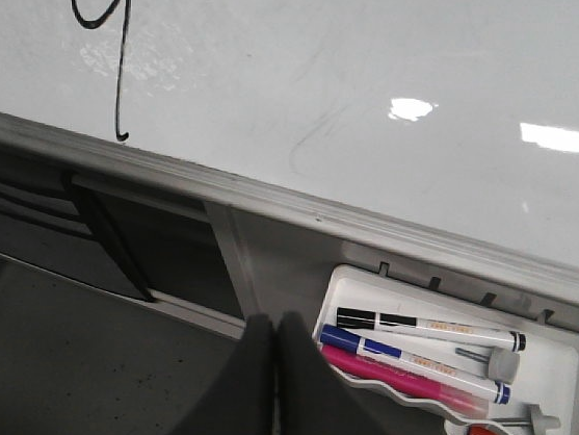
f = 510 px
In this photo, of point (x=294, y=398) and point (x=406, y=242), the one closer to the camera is point (x=294, y=398).
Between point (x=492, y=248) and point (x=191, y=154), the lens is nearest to point (x=492, y=248).
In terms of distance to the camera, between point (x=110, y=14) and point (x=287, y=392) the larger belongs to point (x=110, y=14).
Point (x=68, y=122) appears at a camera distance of 333 millimeters.
